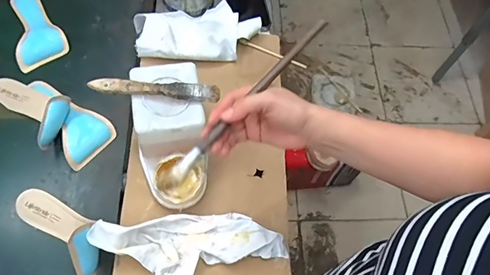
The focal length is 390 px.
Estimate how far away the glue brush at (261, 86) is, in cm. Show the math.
Edges: (160, 189), (328, 22)
Physical span parallel to the image plane: about 27.0 cm
Span in the image = sqrt((328 - 160)^2 + (189 - 22)^2) = 237 px
Depth = focal length * physical span / span in the image = 390 * 27.0 / 237 = 44.4 cm
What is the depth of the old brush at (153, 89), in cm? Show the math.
Edges: (86, 84), (220, 94)
Physical span parallel to the image plane: about 18.6 cm
Span in the image = sqrt((220 - 86)^2 + (94 - 84)^2) = 134 px
Depth = focal length * physical span / span in the image = 390 * 18.6 / 134 = 54.1 cm
